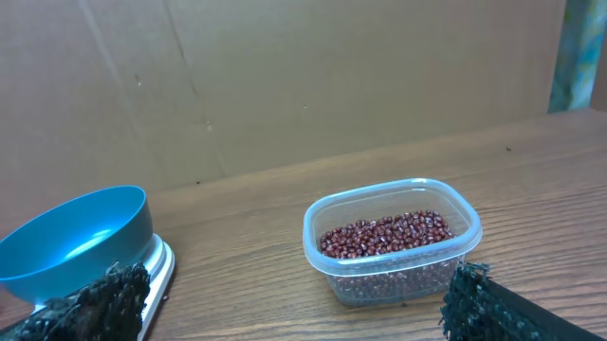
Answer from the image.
How deep is the blue bowl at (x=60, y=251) relative to the fingertips, in the gripper's pointing direction? A rough figure will do. Tell me briefly. Approximately 24 cm.
Along the approach vector, what's the offset from the TCP to the white scale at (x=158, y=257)? A rough figure will do. Tell me briefly. 22 cm more.
Quick one: is the white scale leftward of the tool tip? Yes.
Need the left-right offset of the blue bowl wrt the fingertips. A rough figure will do. Tell me briefly. About 31 cm to the left.
